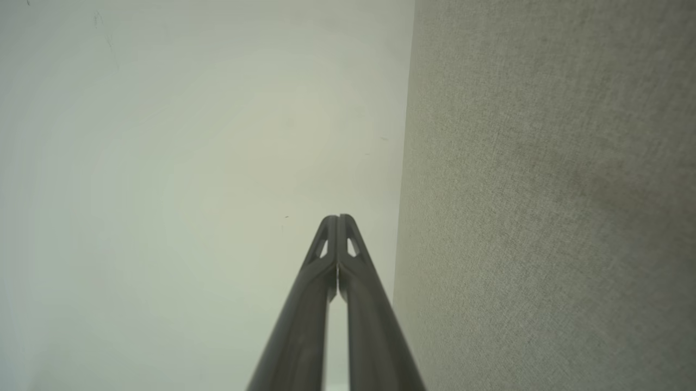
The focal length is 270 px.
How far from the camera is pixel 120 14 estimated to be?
32.1cm

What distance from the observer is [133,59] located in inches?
13.01

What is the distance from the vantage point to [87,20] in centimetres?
32.5

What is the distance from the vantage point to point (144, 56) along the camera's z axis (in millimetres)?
331
